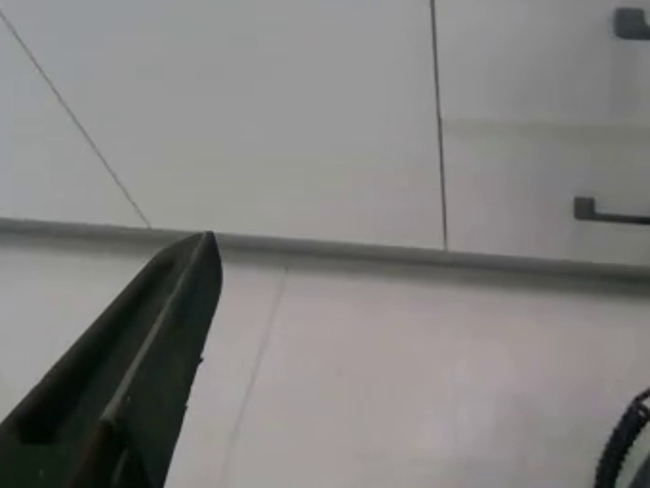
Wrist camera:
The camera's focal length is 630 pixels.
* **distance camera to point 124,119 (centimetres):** 67.8
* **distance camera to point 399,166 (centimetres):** 64.0
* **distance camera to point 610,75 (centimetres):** 49.3
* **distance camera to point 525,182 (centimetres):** 61.6
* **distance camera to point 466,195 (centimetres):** 65.1
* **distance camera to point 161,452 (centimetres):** 9.8
